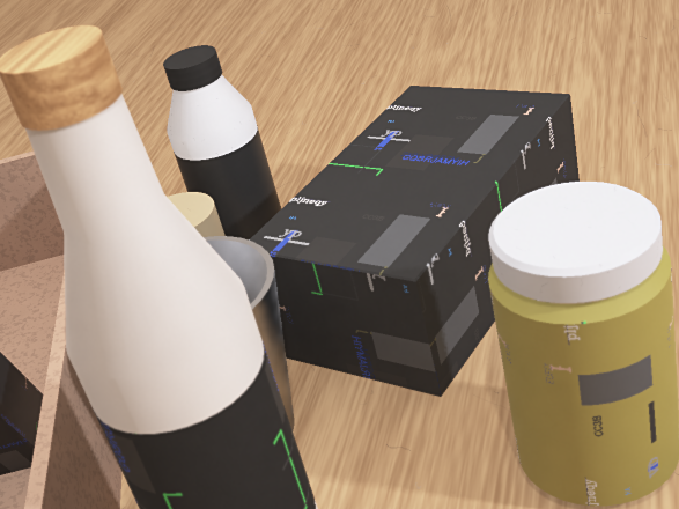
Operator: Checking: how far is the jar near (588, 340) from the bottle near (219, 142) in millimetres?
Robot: 272
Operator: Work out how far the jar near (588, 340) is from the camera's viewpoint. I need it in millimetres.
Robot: 348
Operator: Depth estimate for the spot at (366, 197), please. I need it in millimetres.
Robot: 501
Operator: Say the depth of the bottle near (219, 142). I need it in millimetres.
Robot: 556
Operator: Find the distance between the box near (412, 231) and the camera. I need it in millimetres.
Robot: 466
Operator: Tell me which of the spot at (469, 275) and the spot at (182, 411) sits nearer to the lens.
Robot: spot at (182, 411)
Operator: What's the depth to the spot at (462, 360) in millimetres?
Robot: 482
